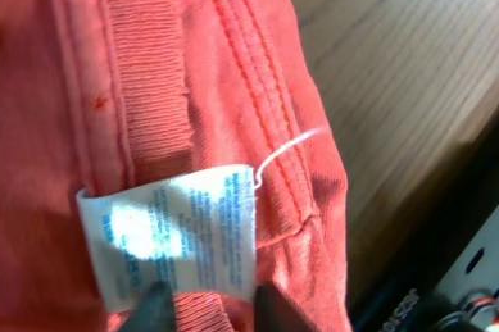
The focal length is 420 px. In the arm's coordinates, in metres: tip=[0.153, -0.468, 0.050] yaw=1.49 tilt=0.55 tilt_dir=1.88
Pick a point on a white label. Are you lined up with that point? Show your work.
White label: pixel (169, 230)
Spot straight below the gripper: (210, 302)
Offset right in the picture ≈ -0.010 m
Offset up in the picture ≈ 0.019 m
Picture right, in the arm's axes = (cos(yaw), sin(yaw)) = (cos(1.49), sin(1.49)) = (0.081, 0.997)
Picture up, in the arm's axes = (-sin(yaw), cos(yaw)) = (-0.997, 0.081)
Move = offset right × picture right + offset up × picture up = -0.010 × (0.081, 0.997) + 0.019 × (-0.997, 0.081) = (-0.020, -0.008) m
Goal = tip + move = (0.153, -0.468) + (-0.020, -0.008) = (0.133, -0.476) m
Distance to move = √((-0.020)² + (-0.008)²) = 0.022 m
Lined up (within 0.02 m)? 0.022 ≥ 0.02, so no
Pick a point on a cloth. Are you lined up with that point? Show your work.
Cloth: pixel (45, 59)
Spot straight below the gripper: (210, 302)
Offset right in the picture ≈ -0.029 m
Offset up in the picture ≈ 0.054 m
Picture right, in the arm's axes = (cos(yaw), sin(yaw)) = (cos(1.49), sin(1.49)) = (0.081, 0.997)
Picture up, in the arm's axes = (-sin(yaw), cos(yaw)) = (-0.997, 0.081)
Move = offset right × picture right + offset up × picture up = -0.029 × (0.081, 0.997) + 0.054 × (-0.997, 0.081) = (-0.056, -0.025) m
Goal = tip + move = (0.153, -0.468) + (-0.056, -0.025) = (0.097, -0.493) m
Distance to move = √((-0.056)² + (-0.025)²) = 0.061 m
Lined up (within 0.02 m)? 0.061 ≥ 0.02, so no
